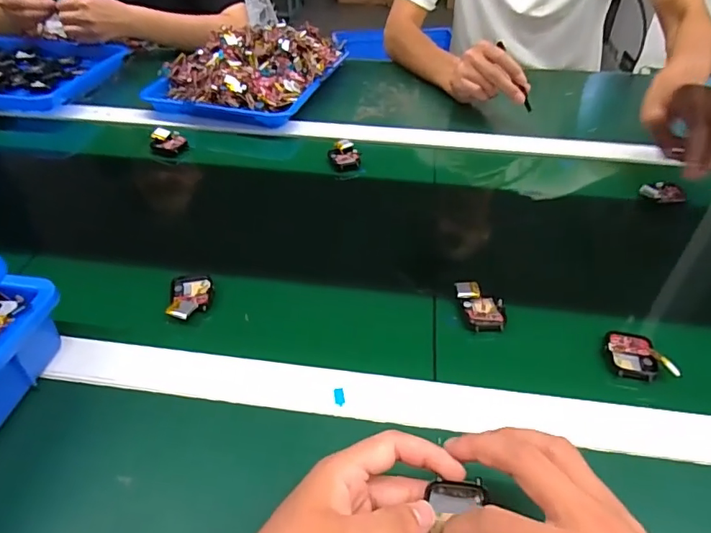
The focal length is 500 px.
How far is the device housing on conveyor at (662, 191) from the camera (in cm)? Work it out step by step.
Endpoints: (638, 192), (684, 192)
True size ≈ 5.6 cm
Size in the image = 684 − 638 = 46 px
Distance = focal length × true size ÷ size in the image = 500 × 5.6 ÷ 46 = 60.9 cm
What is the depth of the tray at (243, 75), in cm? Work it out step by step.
Endpoints: (140, 96), (346, 53)
True size ≈ 34.4 cm
Size in the image = √((346 − 140)² + (96 − 53)²) = 210 px
Distance = focal length × true size ÷ size in the image = 500 × 34.4 ÷ 210 = 81.9 cm
